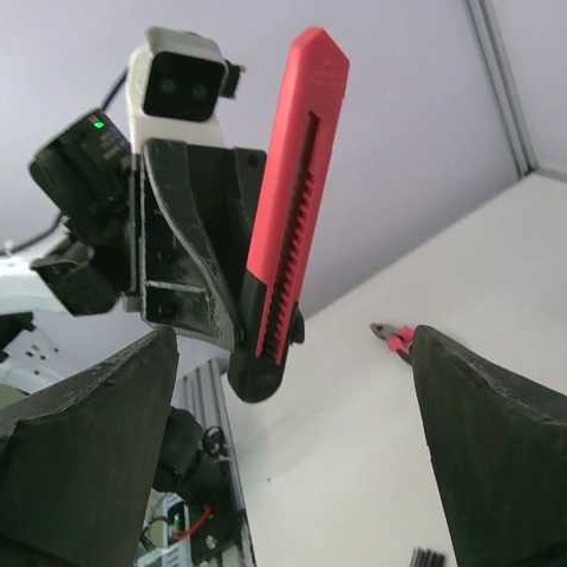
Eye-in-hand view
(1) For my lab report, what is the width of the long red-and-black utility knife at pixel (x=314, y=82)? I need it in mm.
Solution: Maybe 23 mm.
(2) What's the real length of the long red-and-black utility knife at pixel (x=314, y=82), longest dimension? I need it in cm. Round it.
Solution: Somewhere around 15 cm.
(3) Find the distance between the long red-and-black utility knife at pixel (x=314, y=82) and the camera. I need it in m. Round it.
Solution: Roughly 0.15 m.
